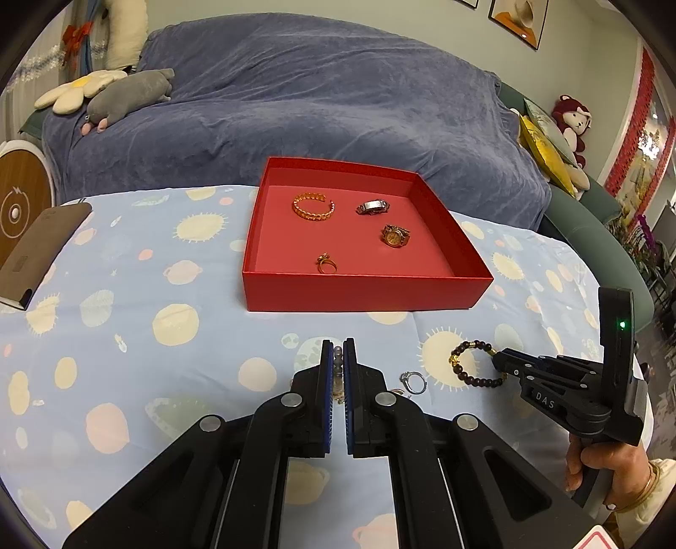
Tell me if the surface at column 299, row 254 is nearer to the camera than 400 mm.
Yep

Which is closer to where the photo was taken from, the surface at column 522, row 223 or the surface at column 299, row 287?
It's the surface at column 299, row 287.

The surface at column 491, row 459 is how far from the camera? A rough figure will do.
Looks like 51 mm.

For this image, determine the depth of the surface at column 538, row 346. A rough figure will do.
Around 252 mm.

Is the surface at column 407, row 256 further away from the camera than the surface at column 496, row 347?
Yep

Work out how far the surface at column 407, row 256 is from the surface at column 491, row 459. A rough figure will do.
276 mm or so.

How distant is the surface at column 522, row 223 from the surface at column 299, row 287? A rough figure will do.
Just about 1137 mm.

